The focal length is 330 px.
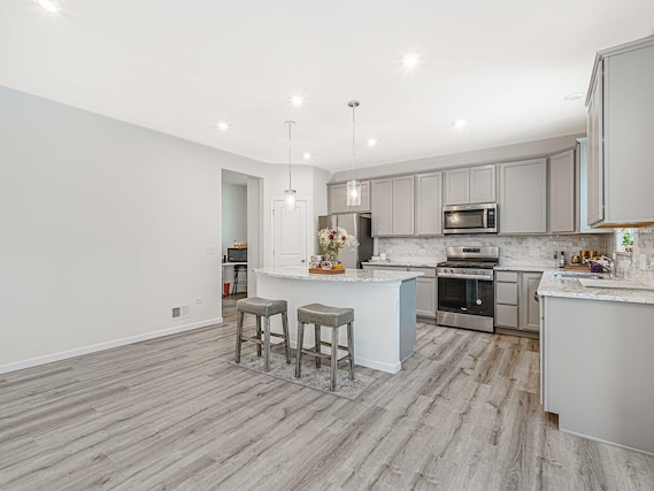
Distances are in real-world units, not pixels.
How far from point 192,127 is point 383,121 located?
241cm

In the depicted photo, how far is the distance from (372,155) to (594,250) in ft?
11.3

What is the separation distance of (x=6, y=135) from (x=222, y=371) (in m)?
3.12

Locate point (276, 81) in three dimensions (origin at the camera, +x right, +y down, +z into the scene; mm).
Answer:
(-465, -1513, 3073)

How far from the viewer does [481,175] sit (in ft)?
16.7

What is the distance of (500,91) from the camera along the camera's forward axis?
326cm

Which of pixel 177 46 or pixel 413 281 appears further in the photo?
pixel 413 281

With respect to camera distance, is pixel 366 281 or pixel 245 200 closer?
pixel 366 281

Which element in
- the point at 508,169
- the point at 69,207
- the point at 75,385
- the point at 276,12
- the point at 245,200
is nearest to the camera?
the point at 276,12

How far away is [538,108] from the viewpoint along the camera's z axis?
3669 millimetres

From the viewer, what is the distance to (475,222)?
16.6 ft

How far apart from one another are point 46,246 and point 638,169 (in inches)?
199

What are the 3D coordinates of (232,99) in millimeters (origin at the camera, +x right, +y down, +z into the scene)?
(-977, -1514, 3465)

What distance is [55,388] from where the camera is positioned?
9.63ft

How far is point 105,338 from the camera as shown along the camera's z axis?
3964 mm

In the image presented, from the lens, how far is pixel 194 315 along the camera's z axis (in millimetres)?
4934

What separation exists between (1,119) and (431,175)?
540cm

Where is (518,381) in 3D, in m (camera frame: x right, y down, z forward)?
(1.77, 1.25, 3.08)

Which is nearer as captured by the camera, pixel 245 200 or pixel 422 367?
pixel 422 367

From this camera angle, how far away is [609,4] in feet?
6.89

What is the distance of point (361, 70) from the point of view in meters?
2.90

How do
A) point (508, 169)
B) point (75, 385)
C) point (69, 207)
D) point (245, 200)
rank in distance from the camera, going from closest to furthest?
point (75, 385), point (69, 207), point (508, 169), point (245, 200)

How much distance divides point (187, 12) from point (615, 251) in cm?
474
